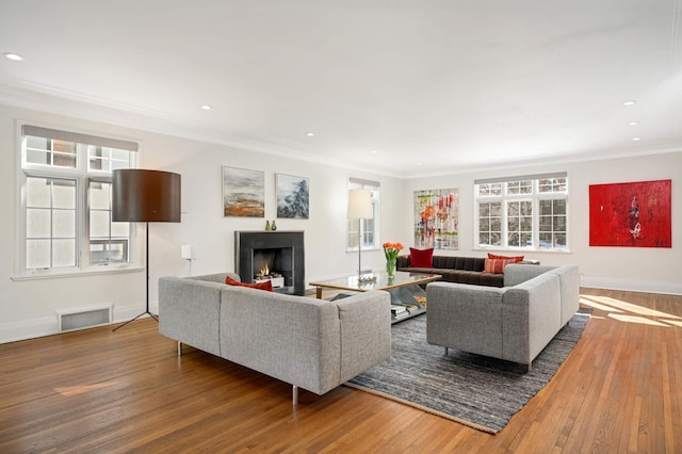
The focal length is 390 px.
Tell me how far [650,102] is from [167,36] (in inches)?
193

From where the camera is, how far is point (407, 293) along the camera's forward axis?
5.32 m

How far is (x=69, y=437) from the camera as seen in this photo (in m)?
2.10

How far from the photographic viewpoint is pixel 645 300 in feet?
19.3

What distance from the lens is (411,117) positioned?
4855mm

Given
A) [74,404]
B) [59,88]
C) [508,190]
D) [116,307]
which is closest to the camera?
[74,404]

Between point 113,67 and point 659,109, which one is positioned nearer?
point 113,67

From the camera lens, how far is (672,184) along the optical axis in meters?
6.40

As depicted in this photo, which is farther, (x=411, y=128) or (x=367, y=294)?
(x=411, y=128)

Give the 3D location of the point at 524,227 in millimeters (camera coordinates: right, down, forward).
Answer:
(3795, 11, 7965)

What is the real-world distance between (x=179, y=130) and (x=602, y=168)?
7.16 metres

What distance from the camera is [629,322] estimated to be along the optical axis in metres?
4.56

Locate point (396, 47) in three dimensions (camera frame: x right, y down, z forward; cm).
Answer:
(43, -138, 297)

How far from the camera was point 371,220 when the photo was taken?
8742mm

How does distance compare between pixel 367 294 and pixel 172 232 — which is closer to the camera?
pixel 367 294

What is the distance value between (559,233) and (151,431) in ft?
25.0

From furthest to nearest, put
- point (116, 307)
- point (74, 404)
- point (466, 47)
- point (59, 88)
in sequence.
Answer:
1. point (116, 307)
2. point (59, 88)
3. point (466, 47)
4. point (74, 404)

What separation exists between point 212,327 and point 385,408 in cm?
145

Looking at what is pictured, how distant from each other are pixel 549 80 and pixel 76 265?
530cm

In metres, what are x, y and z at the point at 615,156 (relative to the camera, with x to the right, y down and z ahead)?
(4.87, -1.26, 6.84)

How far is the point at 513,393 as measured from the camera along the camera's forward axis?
2613mm

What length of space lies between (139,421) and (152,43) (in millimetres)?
2605

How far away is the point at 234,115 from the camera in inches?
188
